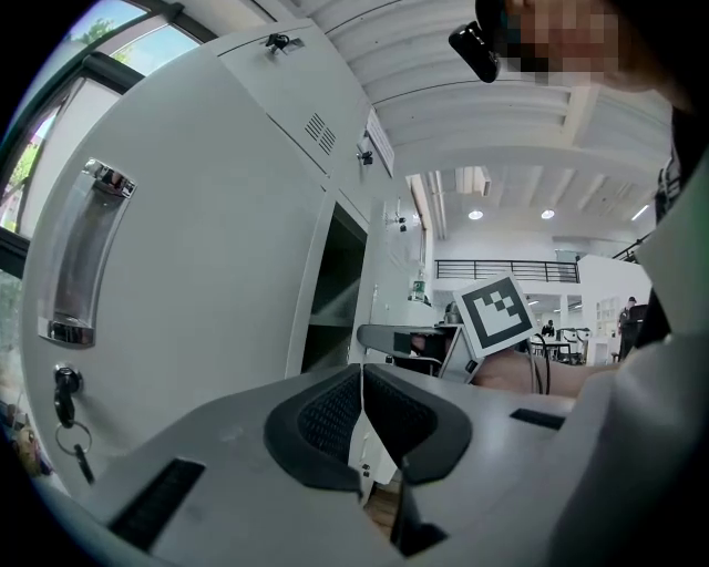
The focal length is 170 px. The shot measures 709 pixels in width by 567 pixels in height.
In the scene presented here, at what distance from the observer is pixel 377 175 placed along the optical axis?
0.441 metres

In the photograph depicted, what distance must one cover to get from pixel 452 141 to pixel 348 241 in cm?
164.6

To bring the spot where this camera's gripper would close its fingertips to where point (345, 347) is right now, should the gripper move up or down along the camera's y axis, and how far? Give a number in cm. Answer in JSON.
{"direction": "down", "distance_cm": 14.4}

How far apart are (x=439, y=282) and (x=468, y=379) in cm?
682.2

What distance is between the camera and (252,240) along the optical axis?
158mm

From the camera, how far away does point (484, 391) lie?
0.061m

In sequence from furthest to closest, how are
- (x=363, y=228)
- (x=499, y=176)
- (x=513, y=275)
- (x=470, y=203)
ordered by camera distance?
(x=470, y=203) → (x=499, y=176) → (x=363, y=228) → (x=513, y=275)

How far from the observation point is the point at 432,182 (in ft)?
14.026

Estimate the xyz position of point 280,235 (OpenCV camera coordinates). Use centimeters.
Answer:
(-9.3, -5.8, 18.9)

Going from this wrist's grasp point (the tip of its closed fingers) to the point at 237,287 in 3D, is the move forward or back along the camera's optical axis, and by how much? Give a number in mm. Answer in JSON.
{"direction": "forward", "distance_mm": 36}

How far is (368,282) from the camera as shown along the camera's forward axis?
235 mm

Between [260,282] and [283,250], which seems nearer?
[260,282]

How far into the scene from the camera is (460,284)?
5773mm

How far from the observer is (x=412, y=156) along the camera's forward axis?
136.8 cm

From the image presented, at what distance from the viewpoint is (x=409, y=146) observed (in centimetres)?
139.1

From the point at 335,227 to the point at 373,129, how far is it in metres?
0.376

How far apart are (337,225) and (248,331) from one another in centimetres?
28.7

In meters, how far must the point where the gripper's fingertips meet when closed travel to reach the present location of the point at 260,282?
0.139

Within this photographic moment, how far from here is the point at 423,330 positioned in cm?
16.3

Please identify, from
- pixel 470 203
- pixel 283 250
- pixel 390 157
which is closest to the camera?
pixel 283 250

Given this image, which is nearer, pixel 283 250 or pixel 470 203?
pixel 283 250

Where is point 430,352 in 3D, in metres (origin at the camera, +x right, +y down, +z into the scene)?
(0.076, 0.072, 0.158)

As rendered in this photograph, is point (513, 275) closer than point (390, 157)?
Yes

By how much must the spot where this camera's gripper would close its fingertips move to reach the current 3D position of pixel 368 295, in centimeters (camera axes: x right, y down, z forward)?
(0.7, -3.6, 12.4)

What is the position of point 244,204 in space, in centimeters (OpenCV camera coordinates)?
(-11.9, -8.3, 14.7)

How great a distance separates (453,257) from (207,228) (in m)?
7.085

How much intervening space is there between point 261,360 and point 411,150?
1978mm
